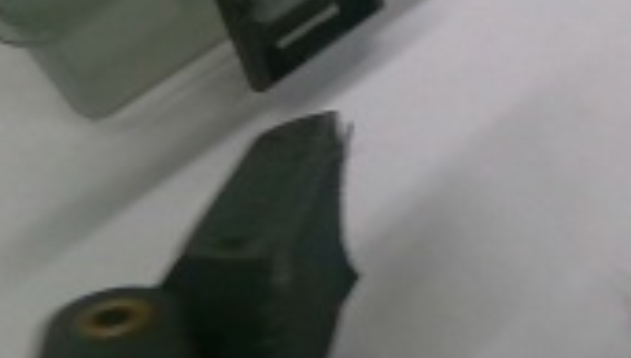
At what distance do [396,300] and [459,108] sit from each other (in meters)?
0.036

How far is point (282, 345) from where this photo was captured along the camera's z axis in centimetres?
7.3

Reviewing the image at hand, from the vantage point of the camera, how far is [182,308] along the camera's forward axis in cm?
7.3

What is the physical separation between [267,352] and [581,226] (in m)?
0.077

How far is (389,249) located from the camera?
0.131 metres

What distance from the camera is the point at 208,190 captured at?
134 millimetres

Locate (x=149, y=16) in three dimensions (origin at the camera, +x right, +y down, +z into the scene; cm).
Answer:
(-2.2, -2.3, 11.6)

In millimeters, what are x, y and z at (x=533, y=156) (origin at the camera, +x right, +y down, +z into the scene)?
(38, -4, 136)

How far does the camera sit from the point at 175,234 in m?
0.132

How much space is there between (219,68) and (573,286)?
71mm

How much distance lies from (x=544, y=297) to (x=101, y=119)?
7.8cm

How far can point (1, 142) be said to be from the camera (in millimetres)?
137

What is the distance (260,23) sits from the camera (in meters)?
0.119

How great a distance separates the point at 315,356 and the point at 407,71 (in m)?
0.070

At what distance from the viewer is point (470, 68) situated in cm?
14.2

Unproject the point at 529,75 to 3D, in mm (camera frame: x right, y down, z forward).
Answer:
(39, -19, 141)

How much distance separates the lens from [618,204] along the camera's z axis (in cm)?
13.3

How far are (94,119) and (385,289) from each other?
0.055 m
